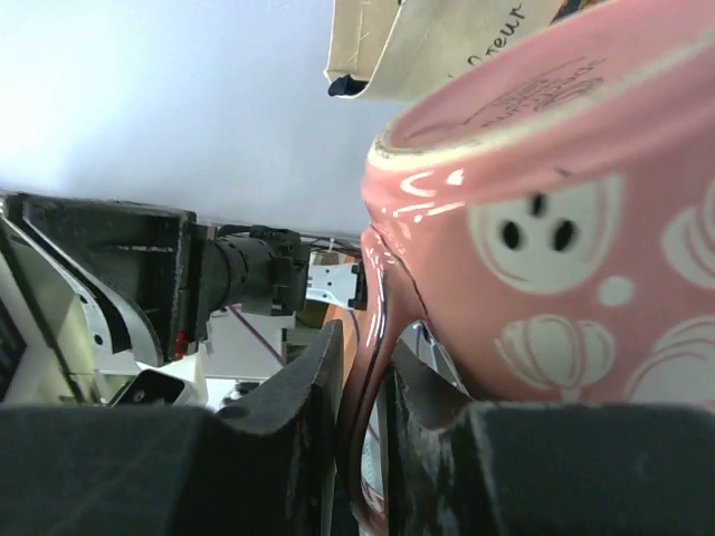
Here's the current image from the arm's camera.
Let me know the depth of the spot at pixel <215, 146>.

Depth: 76.9 cm.

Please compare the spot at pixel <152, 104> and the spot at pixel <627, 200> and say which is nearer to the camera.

The spot at pixel <627, 200>, by the look of it.

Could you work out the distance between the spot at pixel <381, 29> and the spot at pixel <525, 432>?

Roughly 49.6 cm.

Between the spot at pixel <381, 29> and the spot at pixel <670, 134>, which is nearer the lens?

The spot at pixel <670, 134> is nearer the lens.

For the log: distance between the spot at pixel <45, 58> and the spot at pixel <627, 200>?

I'd say 78.8 cm.

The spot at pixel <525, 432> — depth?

I'd say 3.2 cm.

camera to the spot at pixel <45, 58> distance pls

That's 61.1 cm.

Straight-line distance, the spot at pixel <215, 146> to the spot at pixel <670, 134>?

It comes to 79.7 cm.

